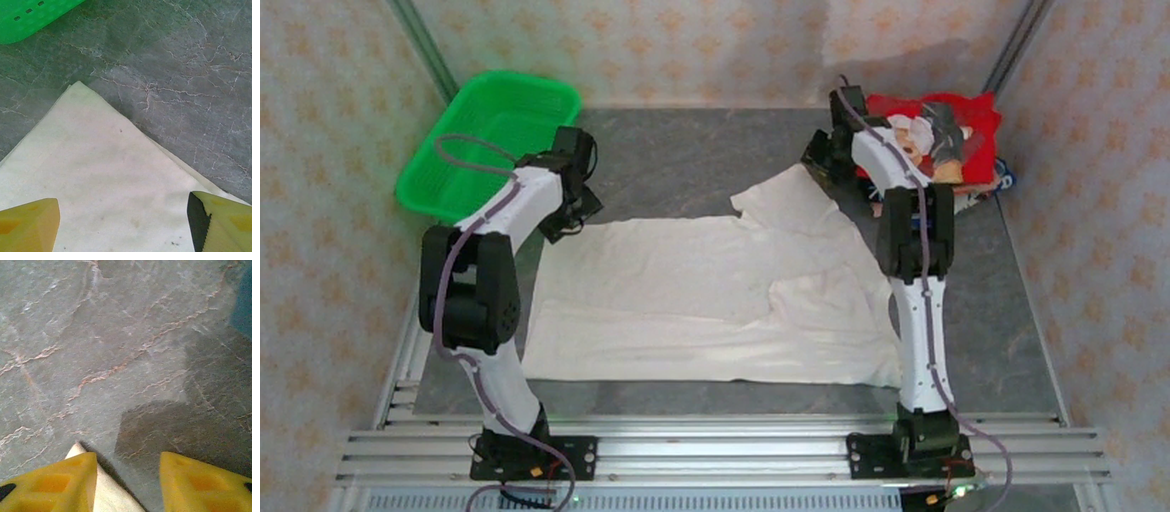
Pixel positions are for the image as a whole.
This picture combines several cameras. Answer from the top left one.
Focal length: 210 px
Q: I need the actual distance from pixel <22, 65> to pixel <20, 91>, not the on-screen one. (in centimeters) Format: JSON
A: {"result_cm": 1.9}
Q: What distance is pixel <22, 65> from the camera at in centimeters? Format: JSON
A: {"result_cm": 14.9}
Q: From the camera, how far is pixel <220, 237> in centimeters? Format: JSON
A: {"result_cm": 6.5}
Q: Determine whether pixel <189, 66> is positioned at a distance of less than 10 centimeters from the camera. Format: JSON
A: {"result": false}
